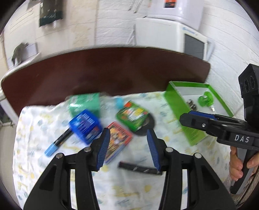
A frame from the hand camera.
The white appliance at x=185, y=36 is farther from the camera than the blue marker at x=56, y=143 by 8 cm.
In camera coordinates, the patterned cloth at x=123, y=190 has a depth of 14 cm.
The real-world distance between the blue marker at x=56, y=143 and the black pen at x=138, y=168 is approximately 19 cm.
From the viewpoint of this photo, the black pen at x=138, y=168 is 17 cm away.
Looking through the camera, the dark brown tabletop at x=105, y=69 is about 22 cm away.
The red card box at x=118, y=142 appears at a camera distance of 20 cm.
